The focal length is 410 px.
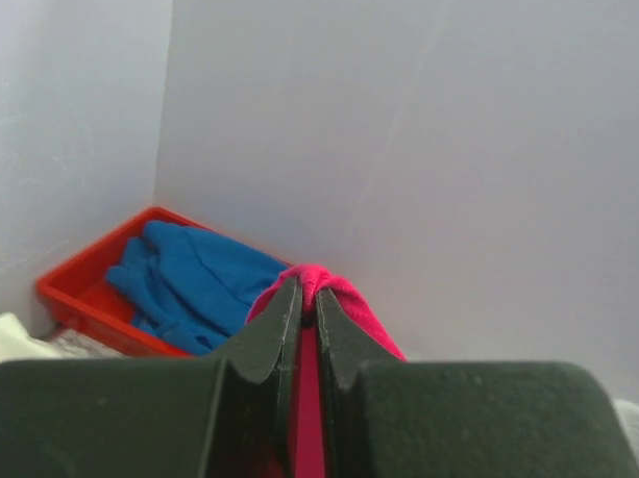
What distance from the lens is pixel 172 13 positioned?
0.619 m

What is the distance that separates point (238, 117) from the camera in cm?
67.9

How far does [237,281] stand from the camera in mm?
693

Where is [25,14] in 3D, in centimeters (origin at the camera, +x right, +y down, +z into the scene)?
(-29.5, -22.6, 40.0)

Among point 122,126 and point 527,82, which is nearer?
point 527,82

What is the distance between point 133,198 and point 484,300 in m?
0.644

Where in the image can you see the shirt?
[345, 300]

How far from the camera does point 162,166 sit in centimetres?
76.0

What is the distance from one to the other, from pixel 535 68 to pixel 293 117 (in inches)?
13.74

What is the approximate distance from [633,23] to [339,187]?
43.3 cm

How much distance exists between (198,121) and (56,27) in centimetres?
27.6

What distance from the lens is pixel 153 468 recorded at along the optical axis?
2.9 cm

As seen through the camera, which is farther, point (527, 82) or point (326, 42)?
point (326, 42)

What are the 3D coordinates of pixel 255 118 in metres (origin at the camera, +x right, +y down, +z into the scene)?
(-0.105, -0.200, 0.673)

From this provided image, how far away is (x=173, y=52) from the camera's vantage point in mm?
654

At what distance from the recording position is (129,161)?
2.192 feet

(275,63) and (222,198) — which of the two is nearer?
(275,63)

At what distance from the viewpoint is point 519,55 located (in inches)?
21.34
